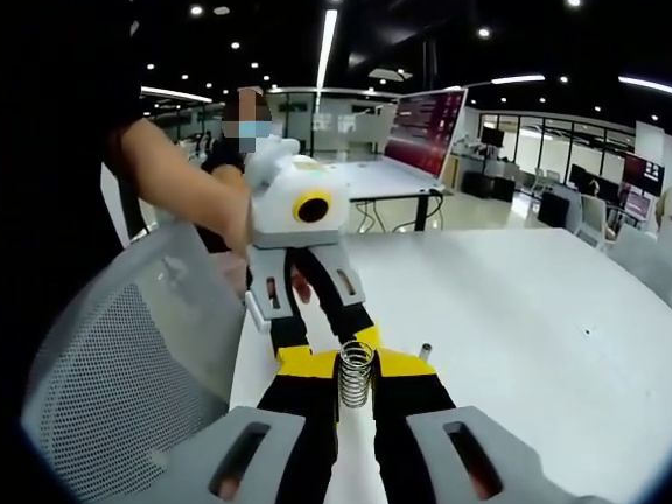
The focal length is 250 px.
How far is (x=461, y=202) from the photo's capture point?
3902mm

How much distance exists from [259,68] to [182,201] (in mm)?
5681

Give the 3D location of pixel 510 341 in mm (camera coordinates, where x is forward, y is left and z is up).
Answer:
(296, -267, -142)

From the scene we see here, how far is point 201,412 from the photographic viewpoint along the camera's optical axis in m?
0.20

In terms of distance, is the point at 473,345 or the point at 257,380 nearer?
the point at 257,380

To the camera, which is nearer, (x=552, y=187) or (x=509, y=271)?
(x=509, y=271)

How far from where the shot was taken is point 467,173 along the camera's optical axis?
421.6 cm

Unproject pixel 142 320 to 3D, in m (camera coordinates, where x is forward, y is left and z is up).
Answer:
(0.189, 0.197, -0.071)

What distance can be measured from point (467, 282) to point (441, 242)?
0.20 m

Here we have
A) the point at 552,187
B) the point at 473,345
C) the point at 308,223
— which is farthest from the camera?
the point at 552,187

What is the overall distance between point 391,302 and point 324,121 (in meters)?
5.71

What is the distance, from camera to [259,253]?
7.27 inches

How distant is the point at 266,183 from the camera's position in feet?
0.54

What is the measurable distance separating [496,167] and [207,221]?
5384 mm

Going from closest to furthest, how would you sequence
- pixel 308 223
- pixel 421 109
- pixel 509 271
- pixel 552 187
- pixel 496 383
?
pixel 308 223
pixel 496 383
pixel 509 271
pixel 421 109
pixel 552 187

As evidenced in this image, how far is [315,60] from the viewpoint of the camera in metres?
4.01

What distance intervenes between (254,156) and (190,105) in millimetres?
6335

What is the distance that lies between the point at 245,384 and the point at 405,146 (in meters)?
0.67

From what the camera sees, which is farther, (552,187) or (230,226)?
(552,187)

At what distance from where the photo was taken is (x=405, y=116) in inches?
25.74

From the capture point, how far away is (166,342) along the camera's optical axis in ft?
0.68

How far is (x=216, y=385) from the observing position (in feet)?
0.81

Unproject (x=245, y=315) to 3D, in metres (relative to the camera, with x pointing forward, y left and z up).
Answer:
(0.362, 0.142, -0.100)
